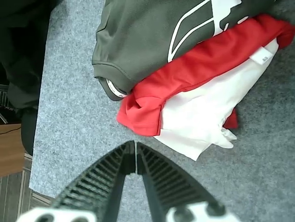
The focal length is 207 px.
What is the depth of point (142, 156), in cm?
11.8
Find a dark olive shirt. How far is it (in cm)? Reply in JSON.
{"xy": [148, 37], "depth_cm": 22.9}
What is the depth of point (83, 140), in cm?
36.0
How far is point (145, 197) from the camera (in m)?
0.32
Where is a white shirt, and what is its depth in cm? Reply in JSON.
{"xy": [208, 120], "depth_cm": 23.4}
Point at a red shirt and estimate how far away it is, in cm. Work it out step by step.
Location: (184, 78)
Edges: (124, 125), (277, 19)
Apparent size = √((277 − 124)² + (125 − 19)²) = 186 px
Physical size ≈ 22.2 cm
Depth = focal length × physical size / apparent size = 207 × 22.2 / 186 = 24.7 cm
